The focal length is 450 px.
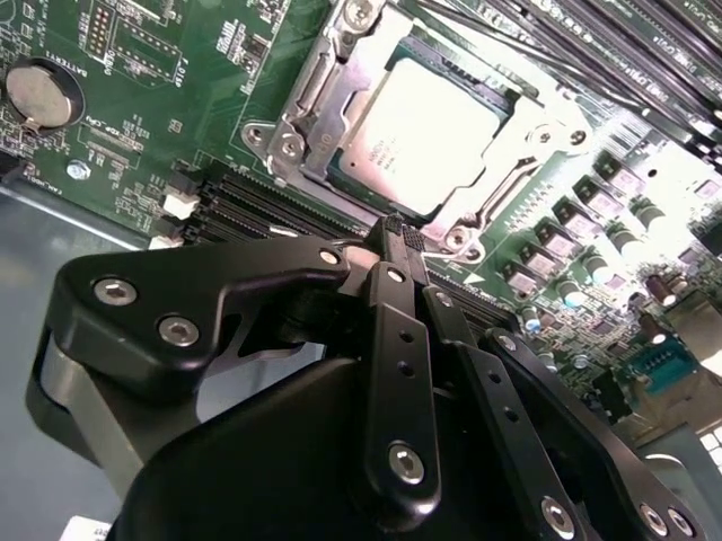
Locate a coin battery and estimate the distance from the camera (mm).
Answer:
[43,96], 143 mm

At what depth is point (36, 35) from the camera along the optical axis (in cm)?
13.8

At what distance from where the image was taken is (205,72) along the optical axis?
0.469 ft

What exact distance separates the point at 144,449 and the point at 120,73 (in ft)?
0.42

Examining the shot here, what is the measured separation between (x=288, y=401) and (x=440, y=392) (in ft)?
0.12

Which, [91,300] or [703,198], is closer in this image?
[91,300]

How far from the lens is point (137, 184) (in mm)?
168

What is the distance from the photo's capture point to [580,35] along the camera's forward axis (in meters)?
0.13

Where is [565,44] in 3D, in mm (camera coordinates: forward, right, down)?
(132, 61, -66)

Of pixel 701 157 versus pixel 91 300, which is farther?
pixel 701 157

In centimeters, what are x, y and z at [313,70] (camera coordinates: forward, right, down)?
(13.5, -1.4, -6.0)

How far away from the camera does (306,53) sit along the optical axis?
138mm

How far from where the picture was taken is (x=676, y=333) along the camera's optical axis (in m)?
0.18

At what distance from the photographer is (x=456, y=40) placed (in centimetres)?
13.2

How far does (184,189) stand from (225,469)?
110 millimetres

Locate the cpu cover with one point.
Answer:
(314,107)

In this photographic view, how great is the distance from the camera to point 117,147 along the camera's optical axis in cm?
15.9

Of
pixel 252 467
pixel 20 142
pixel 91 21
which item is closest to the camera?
pixel 252 467

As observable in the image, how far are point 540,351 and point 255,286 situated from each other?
0.533ft
